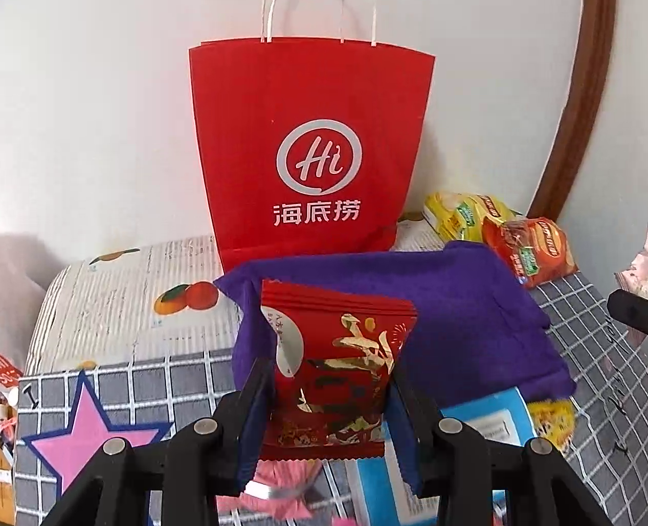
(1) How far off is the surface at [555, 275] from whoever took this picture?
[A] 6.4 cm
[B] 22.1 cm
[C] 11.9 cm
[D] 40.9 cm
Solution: D
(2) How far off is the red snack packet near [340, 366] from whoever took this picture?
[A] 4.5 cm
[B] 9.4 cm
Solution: B
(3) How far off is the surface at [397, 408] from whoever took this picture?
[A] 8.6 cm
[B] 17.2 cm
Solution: A
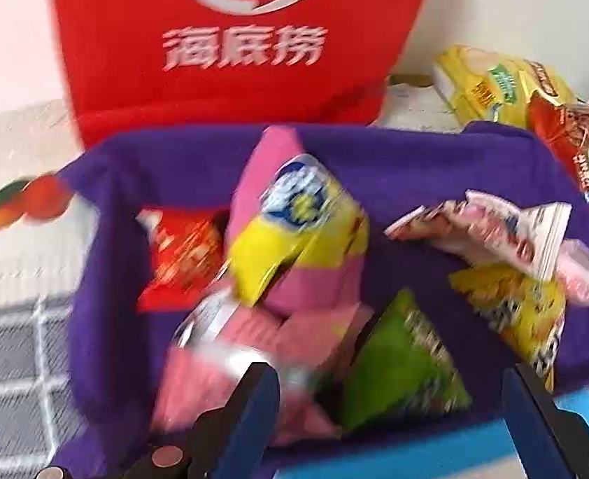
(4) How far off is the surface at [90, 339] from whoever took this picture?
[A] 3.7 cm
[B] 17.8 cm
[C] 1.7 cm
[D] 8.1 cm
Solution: B
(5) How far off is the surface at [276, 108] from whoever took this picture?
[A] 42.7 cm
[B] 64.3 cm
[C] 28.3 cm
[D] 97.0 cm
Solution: C
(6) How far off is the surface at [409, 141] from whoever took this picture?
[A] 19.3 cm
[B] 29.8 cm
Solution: B
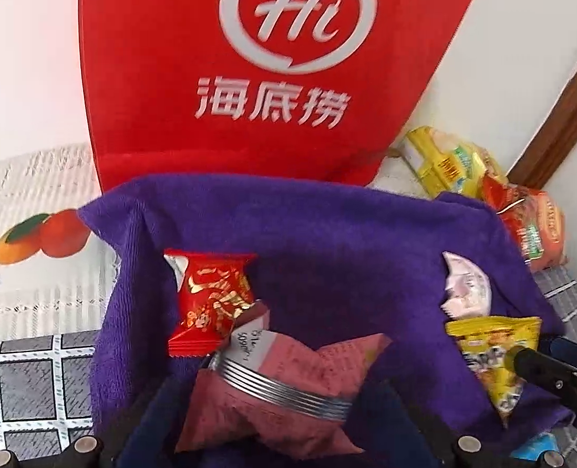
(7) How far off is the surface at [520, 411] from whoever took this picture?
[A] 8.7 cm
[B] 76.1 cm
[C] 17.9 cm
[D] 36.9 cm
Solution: C
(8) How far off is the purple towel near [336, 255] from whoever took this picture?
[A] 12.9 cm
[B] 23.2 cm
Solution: B
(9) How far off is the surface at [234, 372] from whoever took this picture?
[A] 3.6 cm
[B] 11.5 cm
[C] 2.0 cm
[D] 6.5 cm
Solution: B
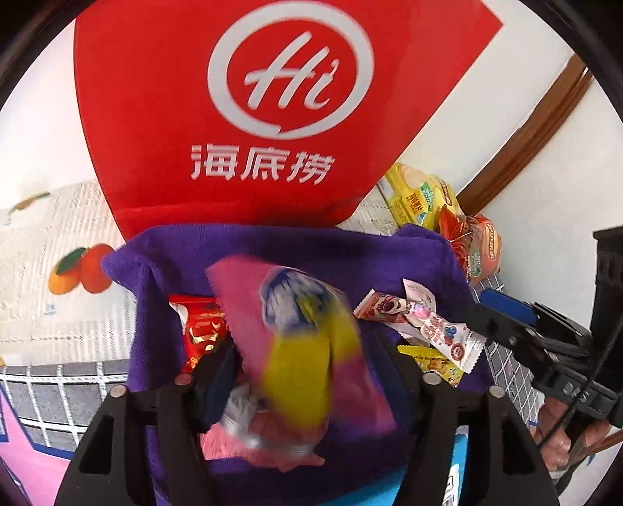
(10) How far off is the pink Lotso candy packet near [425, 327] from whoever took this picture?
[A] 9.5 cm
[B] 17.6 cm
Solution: B
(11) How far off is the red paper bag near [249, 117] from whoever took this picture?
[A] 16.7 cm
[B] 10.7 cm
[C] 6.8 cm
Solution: B
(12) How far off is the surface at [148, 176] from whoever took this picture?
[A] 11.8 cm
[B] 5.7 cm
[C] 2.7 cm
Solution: A
